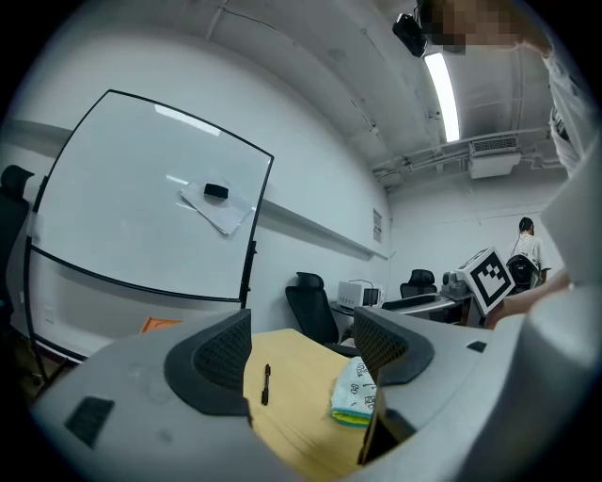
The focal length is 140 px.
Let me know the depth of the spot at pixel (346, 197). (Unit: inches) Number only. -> 65.3
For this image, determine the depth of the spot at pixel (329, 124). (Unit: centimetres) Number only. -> 160.6
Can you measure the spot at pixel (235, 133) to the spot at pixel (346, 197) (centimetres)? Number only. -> 134.5
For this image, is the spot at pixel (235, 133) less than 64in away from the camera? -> yes
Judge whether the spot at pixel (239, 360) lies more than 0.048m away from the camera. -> yes
